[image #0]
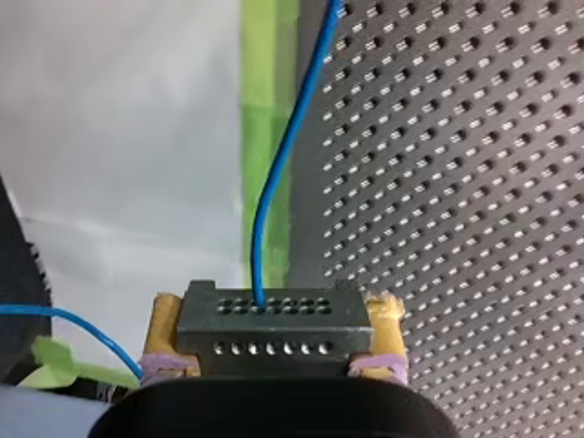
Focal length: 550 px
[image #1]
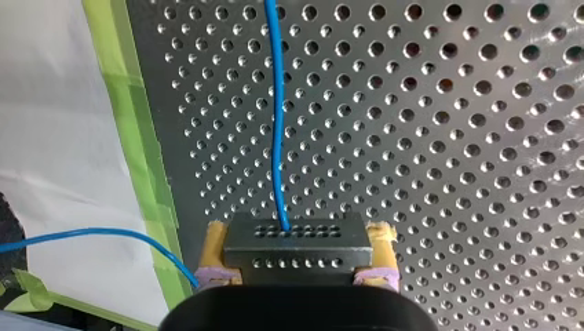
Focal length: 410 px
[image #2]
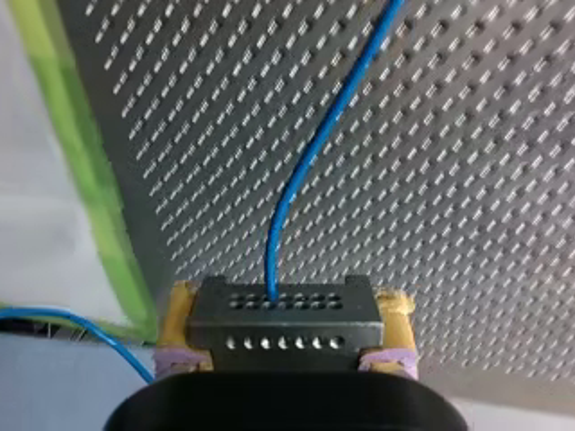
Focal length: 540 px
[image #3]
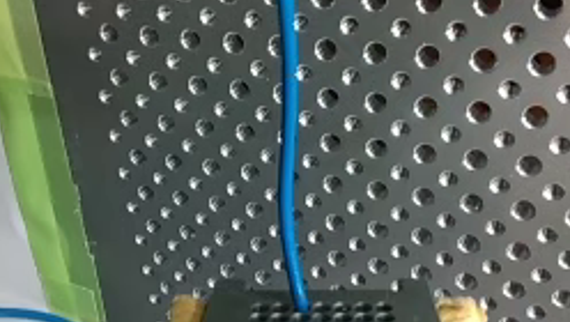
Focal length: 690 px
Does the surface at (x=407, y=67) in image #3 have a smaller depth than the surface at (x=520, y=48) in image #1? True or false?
False
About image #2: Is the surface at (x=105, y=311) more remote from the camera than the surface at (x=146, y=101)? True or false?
True
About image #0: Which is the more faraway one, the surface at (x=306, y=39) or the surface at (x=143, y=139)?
The surface at (x=143, y=139)
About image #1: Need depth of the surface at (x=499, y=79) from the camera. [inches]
About 9.0 inches
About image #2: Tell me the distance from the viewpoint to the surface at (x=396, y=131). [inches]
About 14.8 inches
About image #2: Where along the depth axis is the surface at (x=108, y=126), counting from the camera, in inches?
About 17.2 inches
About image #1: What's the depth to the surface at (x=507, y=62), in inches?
About 8.8 inches
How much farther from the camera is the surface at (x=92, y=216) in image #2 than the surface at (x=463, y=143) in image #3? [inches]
9.8 inches
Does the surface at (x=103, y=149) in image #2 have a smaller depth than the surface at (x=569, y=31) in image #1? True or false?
False
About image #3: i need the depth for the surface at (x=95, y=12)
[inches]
About 12.2 inches
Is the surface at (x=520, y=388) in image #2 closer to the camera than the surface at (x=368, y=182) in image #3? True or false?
False
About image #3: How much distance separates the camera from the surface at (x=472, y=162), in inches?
About 10.8 inches
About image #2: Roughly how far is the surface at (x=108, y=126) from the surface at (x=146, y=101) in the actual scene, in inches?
About 1.9 inches
